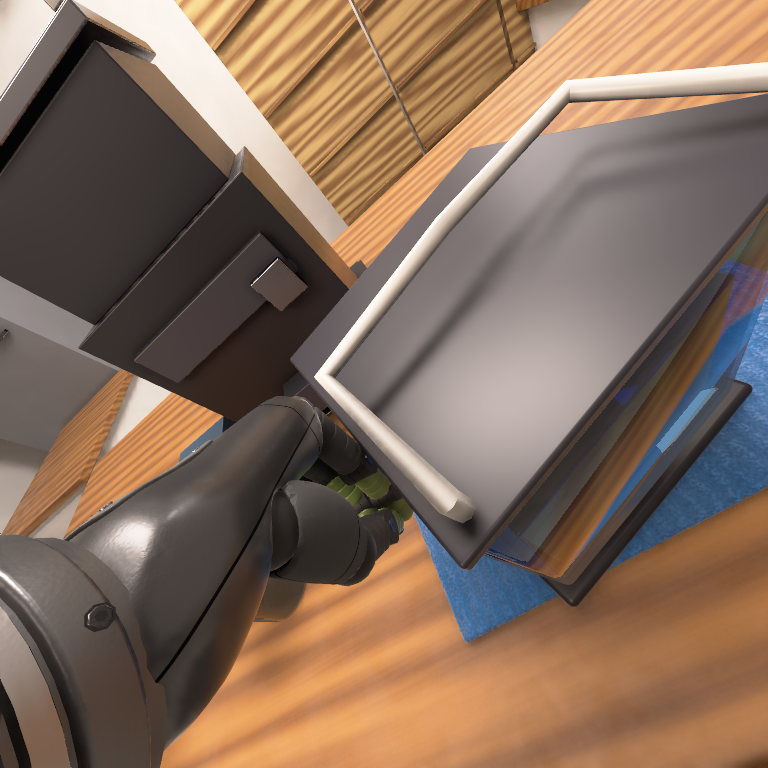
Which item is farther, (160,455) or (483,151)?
(160,455)

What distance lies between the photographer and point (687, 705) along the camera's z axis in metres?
0.21

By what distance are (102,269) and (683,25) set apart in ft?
3.32

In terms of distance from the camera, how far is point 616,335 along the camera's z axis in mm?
115

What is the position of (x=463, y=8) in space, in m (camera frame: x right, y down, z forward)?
(0.372, -1.758, 1.472)

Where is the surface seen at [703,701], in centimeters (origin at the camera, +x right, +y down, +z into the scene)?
(21.0, 20.9, 20.7)

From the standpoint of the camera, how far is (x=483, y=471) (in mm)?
118

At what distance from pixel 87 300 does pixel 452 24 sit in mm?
2070

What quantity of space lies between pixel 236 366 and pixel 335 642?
1.252ft

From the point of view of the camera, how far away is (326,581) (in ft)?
0.35

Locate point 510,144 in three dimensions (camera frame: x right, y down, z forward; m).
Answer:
(0.063, -0.120, 0.158)

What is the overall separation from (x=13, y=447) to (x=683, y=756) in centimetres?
352.5

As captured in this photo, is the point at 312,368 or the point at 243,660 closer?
the point at 312,368

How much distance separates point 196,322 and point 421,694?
0.47m

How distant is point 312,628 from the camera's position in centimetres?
38.8

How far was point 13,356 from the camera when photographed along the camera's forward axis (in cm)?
166.8

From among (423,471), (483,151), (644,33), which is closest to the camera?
(423,471)

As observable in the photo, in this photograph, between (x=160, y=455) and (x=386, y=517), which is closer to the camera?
(x=386, y=517)

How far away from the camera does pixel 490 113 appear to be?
81.4cm

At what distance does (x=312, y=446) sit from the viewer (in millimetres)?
121

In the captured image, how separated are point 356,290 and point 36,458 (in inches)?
131.92

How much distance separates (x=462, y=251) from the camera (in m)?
0.19

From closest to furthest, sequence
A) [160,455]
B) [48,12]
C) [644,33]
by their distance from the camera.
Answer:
[644,33], [160,455], [48,12]
